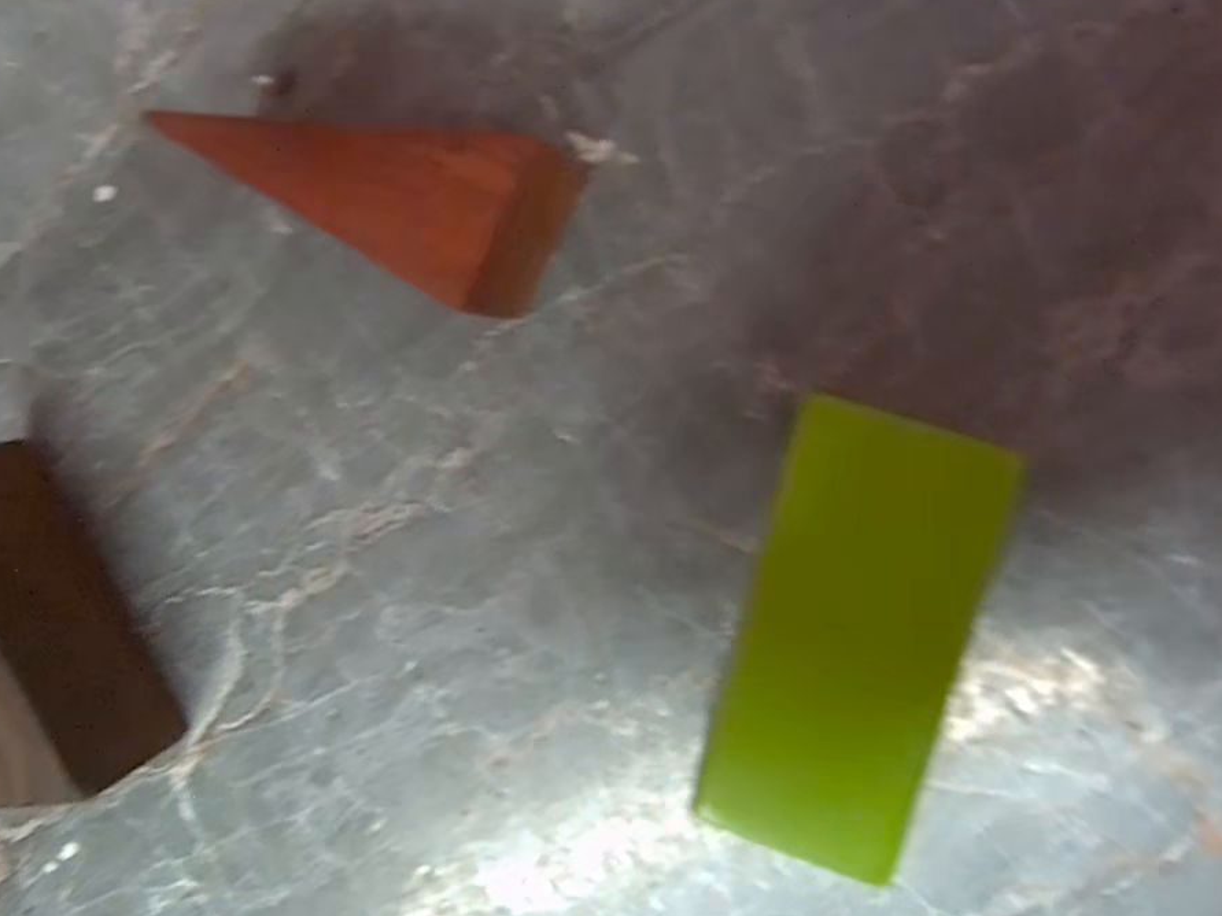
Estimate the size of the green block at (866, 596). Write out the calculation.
Physical size: about 6.0 cm
Endpoints: (791, 855), (917, 424)
Apparent size = sqrt((917 - 791)^2 + (855 - 424)^2) = 449 px
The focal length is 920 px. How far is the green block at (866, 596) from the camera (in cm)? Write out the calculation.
Depth = focal length * physical size / apparent size = 920 * 6.0 / 449 = 12.3 cm
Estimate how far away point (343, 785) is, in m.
0.179
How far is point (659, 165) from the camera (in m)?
0.156
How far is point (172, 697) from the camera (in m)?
0.184
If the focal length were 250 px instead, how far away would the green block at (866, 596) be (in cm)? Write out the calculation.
Depth = focal length * physical size / apparent size = 250 * 6.0 / 449 = 3.3 cm
